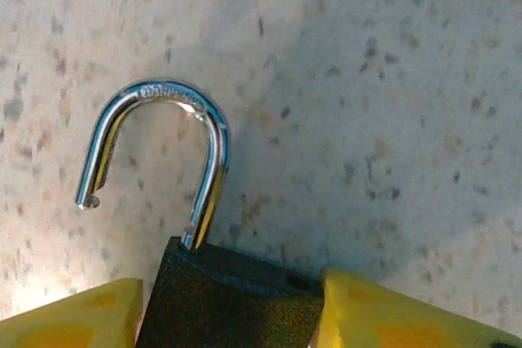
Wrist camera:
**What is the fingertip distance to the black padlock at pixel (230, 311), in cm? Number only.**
1.0

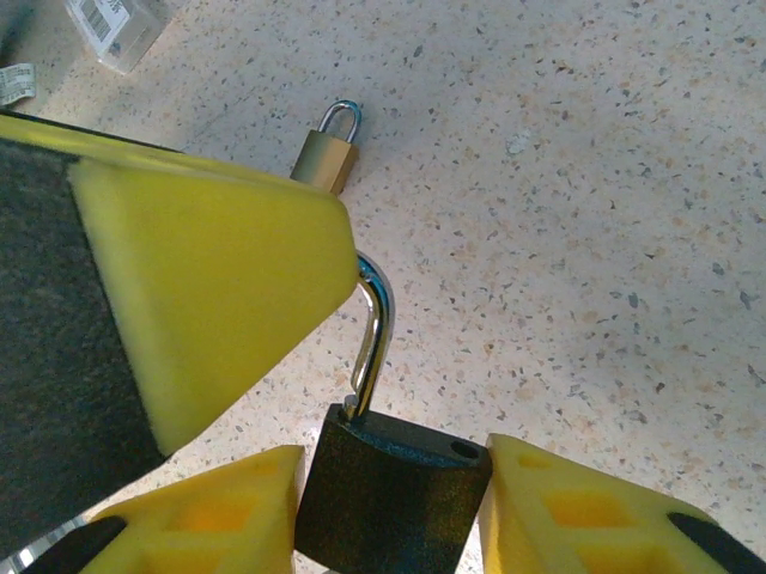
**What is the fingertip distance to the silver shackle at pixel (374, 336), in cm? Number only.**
2.7

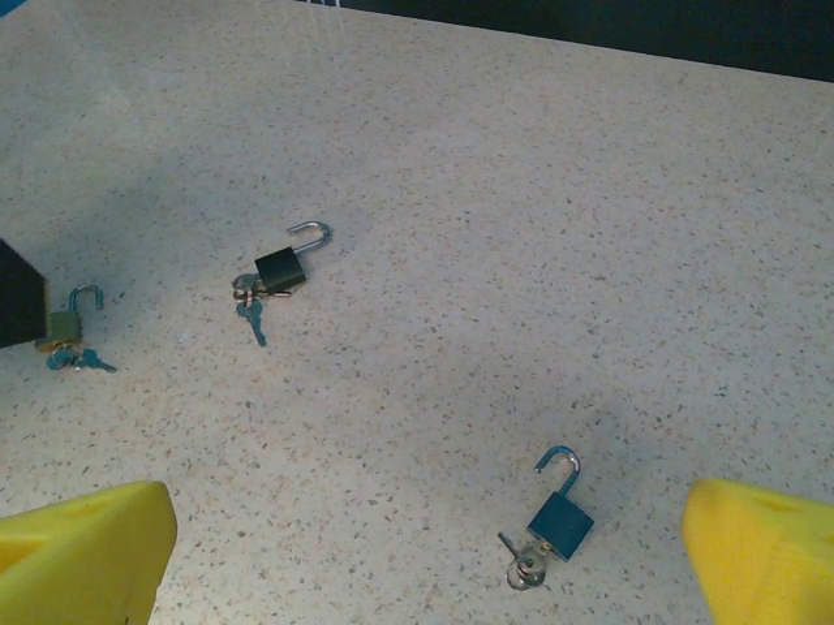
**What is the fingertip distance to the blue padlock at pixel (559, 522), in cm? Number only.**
19.1

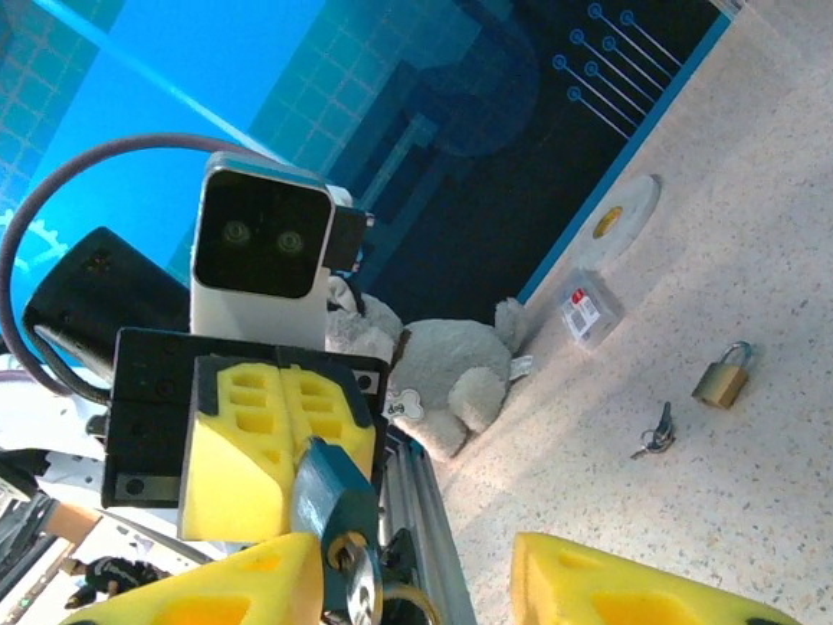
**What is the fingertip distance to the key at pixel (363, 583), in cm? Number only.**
1.3

